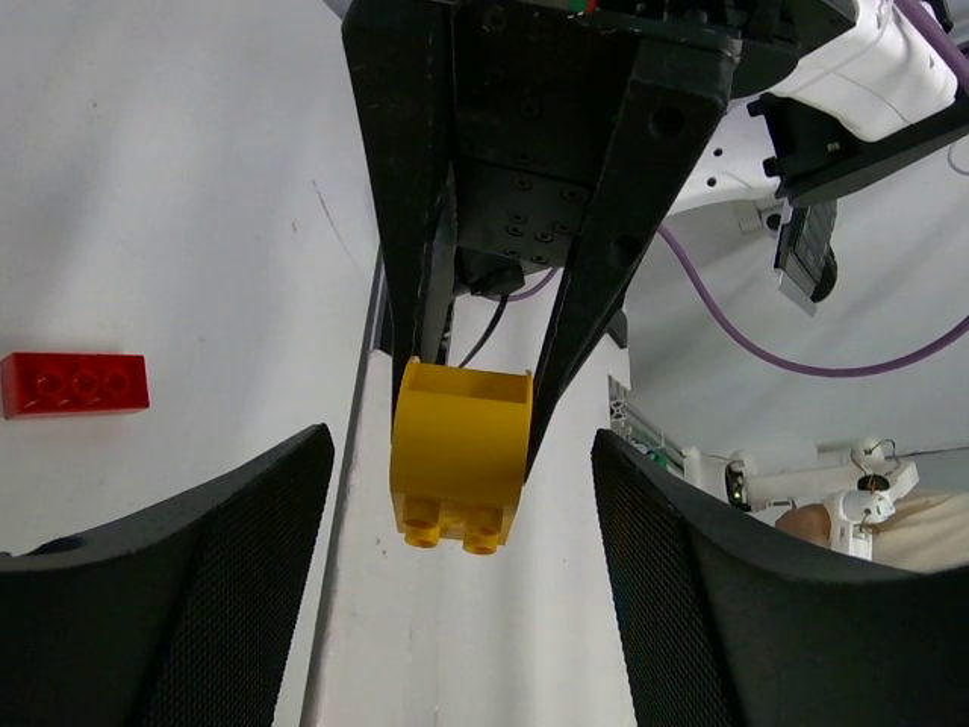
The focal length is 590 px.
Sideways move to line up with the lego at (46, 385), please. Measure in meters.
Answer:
Maybe 0.22 m left.
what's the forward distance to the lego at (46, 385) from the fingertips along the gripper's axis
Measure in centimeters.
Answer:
Roughly 10 cm ahead of the tips.
